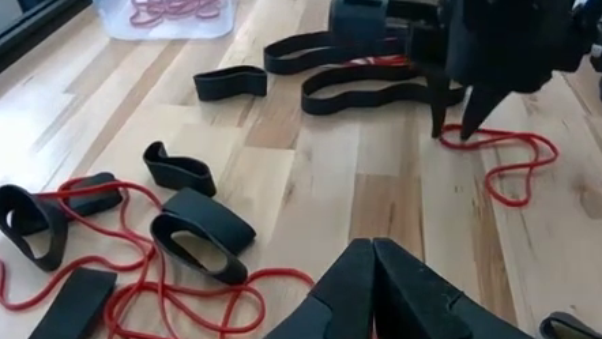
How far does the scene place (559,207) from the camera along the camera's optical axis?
0.263m

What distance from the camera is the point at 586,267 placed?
0.752 ft

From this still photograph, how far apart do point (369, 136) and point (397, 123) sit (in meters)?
0.028

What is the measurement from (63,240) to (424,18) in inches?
9.45

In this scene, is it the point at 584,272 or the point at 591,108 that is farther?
the point at 591,108

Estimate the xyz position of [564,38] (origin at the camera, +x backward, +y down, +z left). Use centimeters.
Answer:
(-19.6, -6.1, -12.2)

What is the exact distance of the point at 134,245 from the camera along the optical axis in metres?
0.254

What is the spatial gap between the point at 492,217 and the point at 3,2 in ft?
10.847

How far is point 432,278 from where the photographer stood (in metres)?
0.079

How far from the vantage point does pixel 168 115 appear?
1.154 ft

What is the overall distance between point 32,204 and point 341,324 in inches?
9.40

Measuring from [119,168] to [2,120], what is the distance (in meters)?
0.120

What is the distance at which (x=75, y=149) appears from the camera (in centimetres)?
32.2

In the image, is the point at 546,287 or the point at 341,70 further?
the point at 341,70

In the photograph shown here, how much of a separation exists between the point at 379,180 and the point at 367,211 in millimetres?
29

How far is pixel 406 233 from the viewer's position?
0.253 m

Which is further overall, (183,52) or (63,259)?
(183,52)

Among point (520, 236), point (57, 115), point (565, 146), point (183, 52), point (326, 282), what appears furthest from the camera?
point (183, 52)

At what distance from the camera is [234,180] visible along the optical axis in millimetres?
292

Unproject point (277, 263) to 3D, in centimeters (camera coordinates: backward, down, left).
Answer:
(-24.1, 5.1, 1.3)

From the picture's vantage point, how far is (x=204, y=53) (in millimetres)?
427

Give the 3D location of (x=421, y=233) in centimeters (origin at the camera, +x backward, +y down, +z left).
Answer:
(-25.3, 3.7, -7.1)

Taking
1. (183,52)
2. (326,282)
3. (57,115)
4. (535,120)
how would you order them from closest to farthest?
(326,282) < (535,120) < (57,115) < (183,52)
